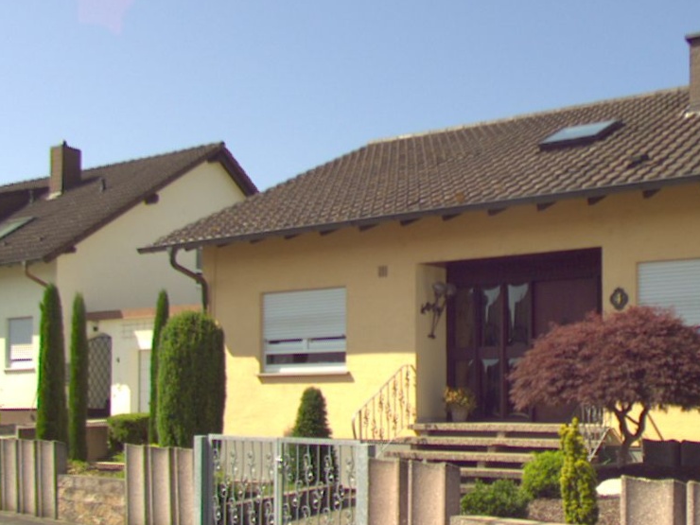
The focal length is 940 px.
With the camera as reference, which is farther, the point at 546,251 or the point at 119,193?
the point at 119,193

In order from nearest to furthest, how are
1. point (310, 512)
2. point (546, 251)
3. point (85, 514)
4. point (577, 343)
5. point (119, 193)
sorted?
point (577, 343), point (310, 512), point (85, 514), point (546, 251), point (119, 193)

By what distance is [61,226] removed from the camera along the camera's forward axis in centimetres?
2564

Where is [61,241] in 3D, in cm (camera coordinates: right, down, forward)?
(-718, -45, 2470)

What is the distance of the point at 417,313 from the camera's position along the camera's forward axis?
14.0m

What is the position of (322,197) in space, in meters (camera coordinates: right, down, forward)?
(-0.40, -0.98, 15.30)

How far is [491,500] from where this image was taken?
7671 millimetres

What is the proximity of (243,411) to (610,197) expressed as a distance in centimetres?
695

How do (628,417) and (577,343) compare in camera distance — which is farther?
(628,417)

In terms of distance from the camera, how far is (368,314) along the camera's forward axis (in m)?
14.3

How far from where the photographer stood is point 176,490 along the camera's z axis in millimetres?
9738

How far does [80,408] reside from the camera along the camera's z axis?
1772 cm

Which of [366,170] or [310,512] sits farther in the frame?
[366,170]

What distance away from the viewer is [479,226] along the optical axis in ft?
43.6

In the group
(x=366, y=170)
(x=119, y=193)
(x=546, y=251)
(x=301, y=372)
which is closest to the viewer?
(x=546, y=251)

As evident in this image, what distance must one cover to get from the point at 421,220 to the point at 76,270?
47.0 feet

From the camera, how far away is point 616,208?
39.7 ft

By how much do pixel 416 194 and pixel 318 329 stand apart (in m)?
3.02

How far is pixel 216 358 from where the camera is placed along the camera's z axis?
12.0 metres

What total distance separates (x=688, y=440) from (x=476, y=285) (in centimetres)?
446

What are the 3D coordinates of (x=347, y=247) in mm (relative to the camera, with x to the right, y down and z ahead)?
(-14, -210, 14679)

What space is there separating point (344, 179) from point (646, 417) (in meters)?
7.09

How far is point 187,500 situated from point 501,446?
4.24 m
